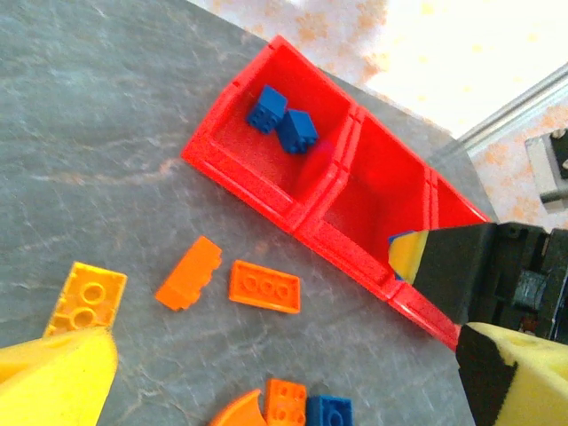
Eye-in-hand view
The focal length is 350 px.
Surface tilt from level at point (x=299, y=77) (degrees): 88°
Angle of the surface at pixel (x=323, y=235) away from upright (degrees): 44°
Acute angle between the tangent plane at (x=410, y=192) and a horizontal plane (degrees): 89°
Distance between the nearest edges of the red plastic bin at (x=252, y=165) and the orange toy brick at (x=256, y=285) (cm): 4 cm
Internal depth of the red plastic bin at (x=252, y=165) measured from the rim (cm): 8 cm
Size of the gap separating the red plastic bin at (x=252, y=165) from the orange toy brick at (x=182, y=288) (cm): 6 cm
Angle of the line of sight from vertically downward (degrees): 46°
